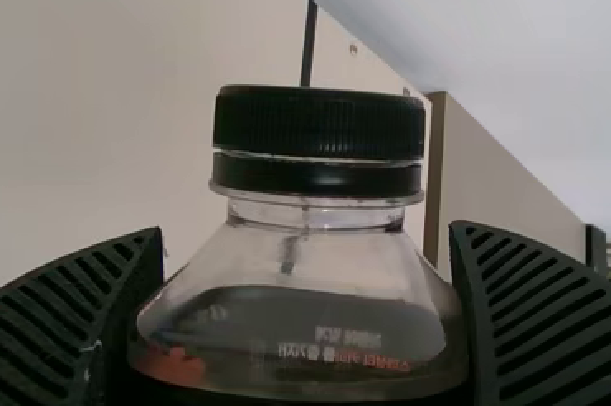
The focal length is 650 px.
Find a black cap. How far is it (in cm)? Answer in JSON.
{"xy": [286, 139], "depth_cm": 10.1}
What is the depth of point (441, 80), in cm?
84.7
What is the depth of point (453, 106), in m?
0.88
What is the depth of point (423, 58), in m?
0.81
